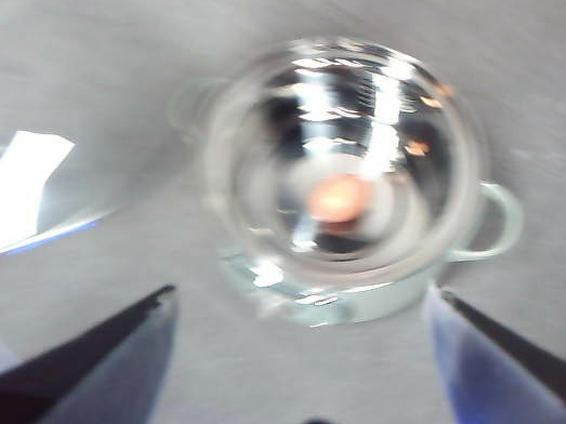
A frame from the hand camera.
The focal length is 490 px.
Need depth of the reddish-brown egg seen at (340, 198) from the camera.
45.3 cm.
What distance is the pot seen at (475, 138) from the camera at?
Close to 39.5 cm.
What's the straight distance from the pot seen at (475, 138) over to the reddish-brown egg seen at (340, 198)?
About 13.0 cm, straight-line.
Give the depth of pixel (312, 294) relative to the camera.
It's 37.9 cm away.
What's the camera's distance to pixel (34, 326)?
51.1 cm from the camera.
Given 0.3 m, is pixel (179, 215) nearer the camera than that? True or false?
False.
